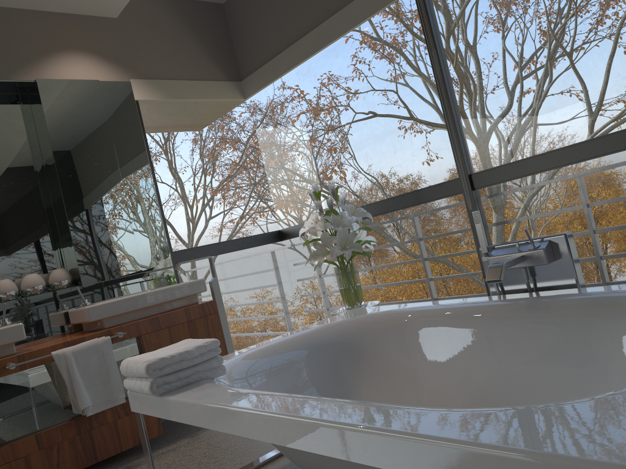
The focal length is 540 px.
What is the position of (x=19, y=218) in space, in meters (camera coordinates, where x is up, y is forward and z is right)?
(0.07, 3.41, -1.85)

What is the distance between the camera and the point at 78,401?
8.87 feet

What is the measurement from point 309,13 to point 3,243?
2.48m

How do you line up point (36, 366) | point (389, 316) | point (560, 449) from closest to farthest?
point (560, 449), point (389, 316), point (36, 366)

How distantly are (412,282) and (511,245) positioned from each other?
16.2 feet

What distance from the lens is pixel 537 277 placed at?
2247 millimetres

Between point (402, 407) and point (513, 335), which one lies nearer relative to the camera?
point (402, 407)

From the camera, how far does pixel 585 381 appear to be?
1838 mm

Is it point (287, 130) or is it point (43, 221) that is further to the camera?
point (287, 130)

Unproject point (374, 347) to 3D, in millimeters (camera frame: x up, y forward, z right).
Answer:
(-560, 2554, 289)

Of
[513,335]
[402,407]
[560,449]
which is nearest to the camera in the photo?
[560,449]

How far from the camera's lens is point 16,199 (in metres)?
3.42

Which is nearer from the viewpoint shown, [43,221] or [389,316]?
[389,316]

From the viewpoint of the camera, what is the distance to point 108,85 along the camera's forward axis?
3.70m

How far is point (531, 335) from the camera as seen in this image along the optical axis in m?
2.02

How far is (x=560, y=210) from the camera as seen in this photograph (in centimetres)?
536

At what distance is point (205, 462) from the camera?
2607mm

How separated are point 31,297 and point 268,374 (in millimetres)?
1693

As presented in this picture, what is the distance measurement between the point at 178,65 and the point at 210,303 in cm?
188

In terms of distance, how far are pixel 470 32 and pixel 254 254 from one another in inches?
228

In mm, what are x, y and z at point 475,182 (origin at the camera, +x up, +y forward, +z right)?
(259, 3003, 902)

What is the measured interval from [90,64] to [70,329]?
5.78ft

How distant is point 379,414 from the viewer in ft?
3.88
